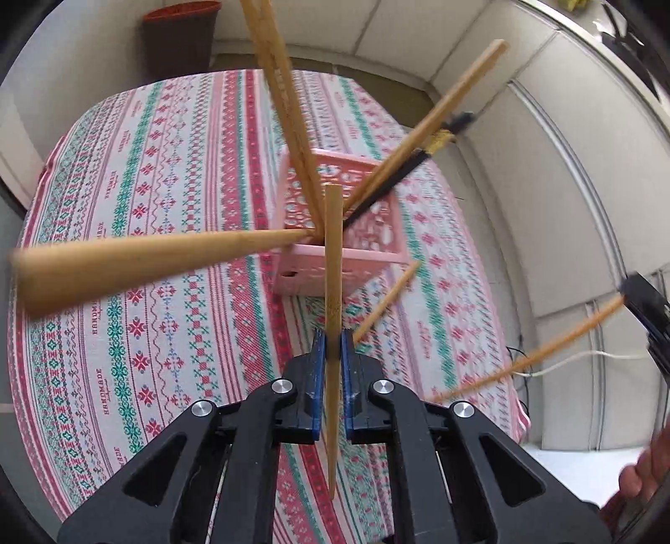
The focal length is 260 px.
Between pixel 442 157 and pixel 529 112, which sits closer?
pixel 529 112

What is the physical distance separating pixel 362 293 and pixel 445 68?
1.18m

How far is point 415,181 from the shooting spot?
318mm

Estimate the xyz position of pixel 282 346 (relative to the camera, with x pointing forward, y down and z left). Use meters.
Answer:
(0.201, 0.059, 0.043)

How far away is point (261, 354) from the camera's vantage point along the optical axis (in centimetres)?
19.3

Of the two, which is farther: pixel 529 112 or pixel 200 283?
pixel 529 112

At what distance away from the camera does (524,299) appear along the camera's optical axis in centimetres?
63.7

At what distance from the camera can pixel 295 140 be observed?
13.1 centimetres

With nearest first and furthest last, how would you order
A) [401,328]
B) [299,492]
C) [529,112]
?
[299,492] → [401,328] → [529,112]

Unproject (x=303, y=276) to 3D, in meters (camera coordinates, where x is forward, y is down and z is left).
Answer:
(0.170, 0.002, 0.021)

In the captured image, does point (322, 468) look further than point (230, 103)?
No

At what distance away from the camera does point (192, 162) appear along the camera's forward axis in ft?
0.75

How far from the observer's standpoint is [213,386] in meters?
0.17

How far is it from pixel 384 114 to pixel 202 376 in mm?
430

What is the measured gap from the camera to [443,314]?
26.0 centimetres

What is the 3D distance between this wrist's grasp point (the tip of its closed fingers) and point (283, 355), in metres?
0.09

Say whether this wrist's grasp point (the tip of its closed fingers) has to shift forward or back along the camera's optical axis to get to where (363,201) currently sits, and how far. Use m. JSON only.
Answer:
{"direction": "forward", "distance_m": 0.030}

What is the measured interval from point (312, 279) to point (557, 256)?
27.79 inches

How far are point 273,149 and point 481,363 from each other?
34.5 cm

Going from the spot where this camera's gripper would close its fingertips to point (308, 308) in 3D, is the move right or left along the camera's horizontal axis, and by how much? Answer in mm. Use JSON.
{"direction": "left", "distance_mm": 23}

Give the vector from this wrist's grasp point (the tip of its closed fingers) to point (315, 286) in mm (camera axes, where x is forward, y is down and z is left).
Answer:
(63, -25, 14)

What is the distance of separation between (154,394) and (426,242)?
1.026 ft

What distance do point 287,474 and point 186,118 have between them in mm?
396

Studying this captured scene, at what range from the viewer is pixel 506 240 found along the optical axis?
0.71 m

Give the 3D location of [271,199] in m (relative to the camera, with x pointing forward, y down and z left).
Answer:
(0.242, -0.073, 0.062)

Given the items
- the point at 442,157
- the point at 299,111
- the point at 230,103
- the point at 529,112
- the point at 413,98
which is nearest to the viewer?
the point at 299,111

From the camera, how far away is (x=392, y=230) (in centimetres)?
14.9
